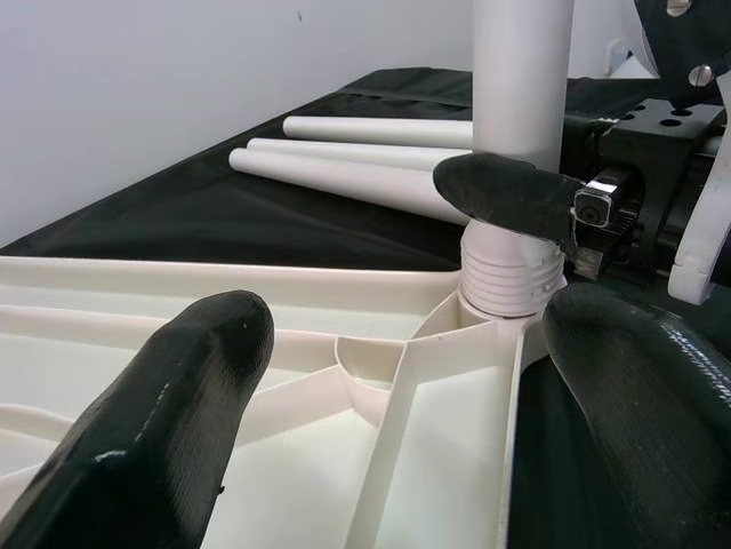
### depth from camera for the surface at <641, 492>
It's about 7.0 centimeters away.

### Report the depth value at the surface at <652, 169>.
14.7 centimeters.

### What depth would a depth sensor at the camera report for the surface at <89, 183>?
Estimated at 48.1 centimeters.

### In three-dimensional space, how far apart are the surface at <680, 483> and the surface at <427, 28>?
Best guess: 90.8 centimeters.

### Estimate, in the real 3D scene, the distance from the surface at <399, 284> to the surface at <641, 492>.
Somewhere around 18.4 centimeters.

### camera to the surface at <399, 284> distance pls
Roughly 25.0 centimeters from the viewpoint.

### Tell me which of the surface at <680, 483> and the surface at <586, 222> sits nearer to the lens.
The surface at <680, 483>, it seems.

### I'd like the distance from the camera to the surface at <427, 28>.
Maybe 83.4 centimeters.

